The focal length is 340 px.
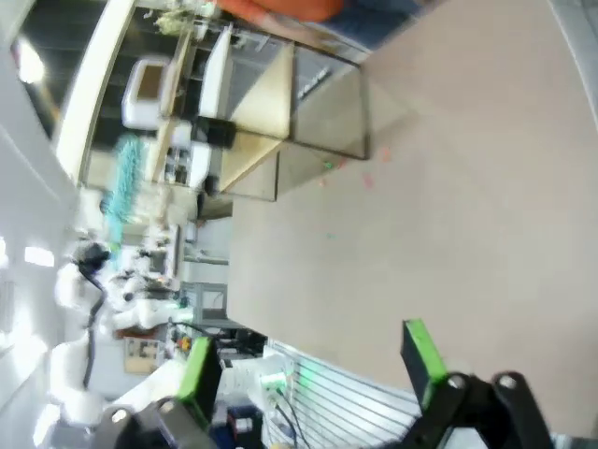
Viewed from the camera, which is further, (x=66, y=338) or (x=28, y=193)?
(x=66, y=338)

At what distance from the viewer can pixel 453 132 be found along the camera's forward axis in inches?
16.46

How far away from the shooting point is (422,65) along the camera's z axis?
0.470 metres

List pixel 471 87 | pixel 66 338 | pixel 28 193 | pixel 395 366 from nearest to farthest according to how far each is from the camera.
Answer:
1. pixel 471 87
2. pixel 395 366
3. pixel 28 193
4. pixel 66 338

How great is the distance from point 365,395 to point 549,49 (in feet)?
2.496

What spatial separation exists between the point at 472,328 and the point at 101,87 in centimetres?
630.3

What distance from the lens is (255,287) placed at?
100.3cm

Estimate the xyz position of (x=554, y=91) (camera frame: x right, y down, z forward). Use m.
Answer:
(0.290, -0.159, 0.278)

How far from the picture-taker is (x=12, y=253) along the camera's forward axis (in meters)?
2.594

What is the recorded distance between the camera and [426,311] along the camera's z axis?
1.439ft

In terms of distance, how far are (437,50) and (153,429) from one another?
558 millimetres

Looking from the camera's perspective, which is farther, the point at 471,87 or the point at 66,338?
the point at 66,338

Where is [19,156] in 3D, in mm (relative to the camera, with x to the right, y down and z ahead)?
(-2795, -745, 2444)

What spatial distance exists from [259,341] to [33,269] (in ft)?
10.475

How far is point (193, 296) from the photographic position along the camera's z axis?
2.442 m

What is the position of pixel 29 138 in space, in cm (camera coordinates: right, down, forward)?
(-283.7, -97.2, 260.8)

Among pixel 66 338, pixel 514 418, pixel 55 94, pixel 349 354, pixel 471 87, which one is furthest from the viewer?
pixel 66 338

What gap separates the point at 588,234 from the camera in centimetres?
24.9

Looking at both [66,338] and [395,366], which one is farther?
[66,338]

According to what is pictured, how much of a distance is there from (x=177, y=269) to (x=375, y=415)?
207.2 centimetres

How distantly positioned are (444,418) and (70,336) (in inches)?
265.05

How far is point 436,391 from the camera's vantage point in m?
0.089

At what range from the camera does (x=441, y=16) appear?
427 millimetres
